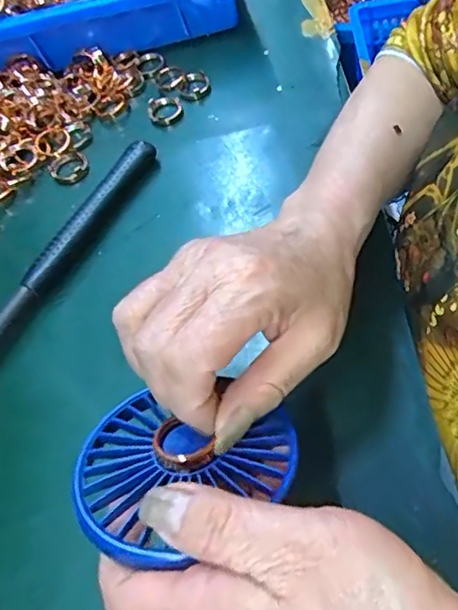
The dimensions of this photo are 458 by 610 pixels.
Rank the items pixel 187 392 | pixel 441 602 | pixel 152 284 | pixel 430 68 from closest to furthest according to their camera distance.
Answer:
pixel 441 602 → pixel 187 392 → pixel 152 284 → pixel 430 68

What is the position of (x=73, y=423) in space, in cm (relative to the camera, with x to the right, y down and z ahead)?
(-8.5, 6.4, 35.4)

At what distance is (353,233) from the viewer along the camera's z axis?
0.27m

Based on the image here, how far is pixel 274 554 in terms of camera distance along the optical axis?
0.19 metres

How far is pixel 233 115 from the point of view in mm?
437

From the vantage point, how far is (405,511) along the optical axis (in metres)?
0.28

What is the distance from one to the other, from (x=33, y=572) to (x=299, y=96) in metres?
0.36

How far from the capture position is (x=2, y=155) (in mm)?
445

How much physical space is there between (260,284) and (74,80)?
0.34 meters

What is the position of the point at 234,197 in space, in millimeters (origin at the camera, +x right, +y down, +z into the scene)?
(5, -80, 401)

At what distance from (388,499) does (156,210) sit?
245 mm

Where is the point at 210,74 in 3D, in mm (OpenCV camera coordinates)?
(-15, -200, 461)

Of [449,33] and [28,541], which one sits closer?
[449,33]

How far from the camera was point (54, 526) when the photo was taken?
330 mm

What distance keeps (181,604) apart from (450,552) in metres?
0.14

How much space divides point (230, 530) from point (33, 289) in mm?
240

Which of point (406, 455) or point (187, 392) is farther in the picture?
point (406, 455)

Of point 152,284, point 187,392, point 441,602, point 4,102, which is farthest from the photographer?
point 4,102

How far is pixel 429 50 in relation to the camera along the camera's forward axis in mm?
314

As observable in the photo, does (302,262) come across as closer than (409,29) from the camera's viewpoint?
Yes

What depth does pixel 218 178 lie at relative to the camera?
16.18 inches

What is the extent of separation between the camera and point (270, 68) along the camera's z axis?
0.46 metres
